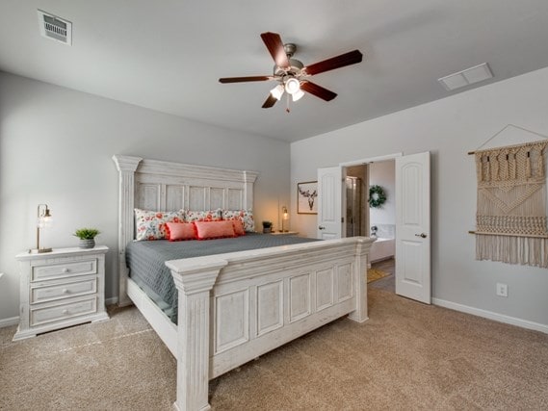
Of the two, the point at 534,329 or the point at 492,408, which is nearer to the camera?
the point at 492,408

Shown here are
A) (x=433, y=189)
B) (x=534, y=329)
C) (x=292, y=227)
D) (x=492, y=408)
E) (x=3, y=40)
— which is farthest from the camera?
(x=292, y=227)

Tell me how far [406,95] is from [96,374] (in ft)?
13.4

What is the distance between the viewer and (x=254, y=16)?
5.94ft

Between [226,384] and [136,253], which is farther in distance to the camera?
[136,253]

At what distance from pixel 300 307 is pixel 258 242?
979 millimetres

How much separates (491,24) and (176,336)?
313cm

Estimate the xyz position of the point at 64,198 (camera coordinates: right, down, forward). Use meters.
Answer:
(-2.40, -0.08, 2.78)

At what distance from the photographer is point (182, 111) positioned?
3511 mm

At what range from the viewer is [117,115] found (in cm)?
315

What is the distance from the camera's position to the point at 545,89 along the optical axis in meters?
2.65

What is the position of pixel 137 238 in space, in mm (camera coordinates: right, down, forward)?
(-1715, 407, 3101)

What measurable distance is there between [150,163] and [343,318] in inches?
120

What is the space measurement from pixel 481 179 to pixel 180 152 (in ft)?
12.5

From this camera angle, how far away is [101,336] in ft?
7.51

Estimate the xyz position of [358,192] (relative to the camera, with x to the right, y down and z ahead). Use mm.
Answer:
(1822, -275, 5674)

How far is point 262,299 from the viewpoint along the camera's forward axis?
72.9 inches

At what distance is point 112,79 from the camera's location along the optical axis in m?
2.64

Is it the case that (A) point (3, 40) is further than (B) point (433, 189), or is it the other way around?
(B) point (433, 189)

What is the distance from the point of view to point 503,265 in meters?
2.89

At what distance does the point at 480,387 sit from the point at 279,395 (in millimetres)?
1350

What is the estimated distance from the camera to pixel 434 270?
3.37 m

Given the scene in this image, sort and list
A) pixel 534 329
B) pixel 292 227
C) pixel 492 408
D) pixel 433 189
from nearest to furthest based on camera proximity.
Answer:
pixel 492 408 < pixel 534 329 < pixel 433 189 < pixel 292 227
